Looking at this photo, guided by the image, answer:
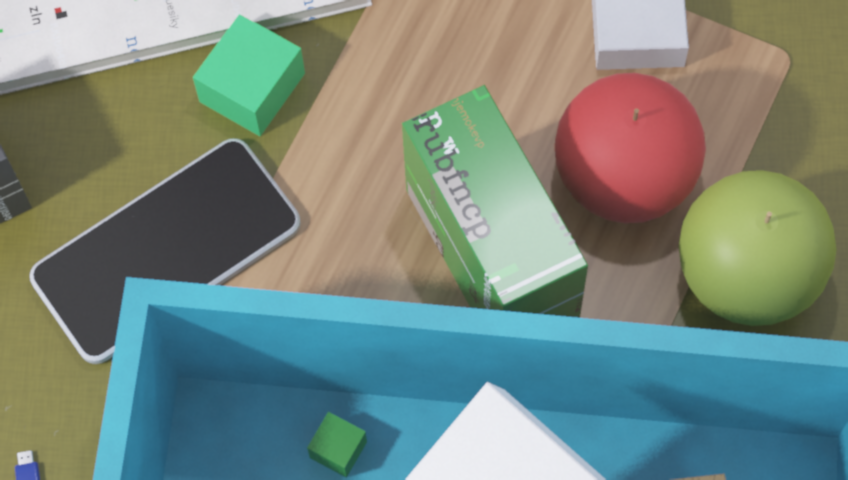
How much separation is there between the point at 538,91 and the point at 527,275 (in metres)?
0.17

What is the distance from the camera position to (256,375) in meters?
1.10

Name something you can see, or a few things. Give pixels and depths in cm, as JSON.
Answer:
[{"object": "block", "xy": [337, 444], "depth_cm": 108.4}, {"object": "plug", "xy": [26, 467], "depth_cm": 110.3}]

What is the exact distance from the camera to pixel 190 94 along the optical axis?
3.897 ft

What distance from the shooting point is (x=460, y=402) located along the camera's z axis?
111.1 cm

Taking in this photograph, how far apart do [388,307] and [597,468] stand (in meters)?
0.17

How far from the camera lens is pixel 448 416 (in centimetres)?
110.9

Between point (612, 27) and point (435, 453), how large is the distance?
31.2 cm

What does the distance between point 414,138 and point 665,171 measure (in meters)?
0.14

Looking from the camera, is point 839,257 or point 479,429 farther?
point 839,257

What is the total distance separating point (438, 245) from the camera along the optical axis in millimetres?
1141

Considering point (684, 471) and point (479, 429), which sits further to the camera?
point (684, 471)

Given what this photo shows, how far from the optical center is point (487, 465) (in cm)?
96.2

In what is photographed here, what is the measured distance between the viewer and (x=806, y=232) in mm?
1071

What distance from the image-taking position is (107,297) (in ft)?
3.71

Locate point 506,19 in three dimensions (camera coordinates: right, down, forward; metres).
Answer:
(0.048, -0.128, 1.199)

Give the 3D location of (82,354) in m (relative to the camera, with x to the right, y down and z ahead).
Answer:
(-0.185, 0.062, 1.122)

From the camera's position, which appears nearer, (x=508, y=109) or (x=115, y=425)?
(x=115, y=425)
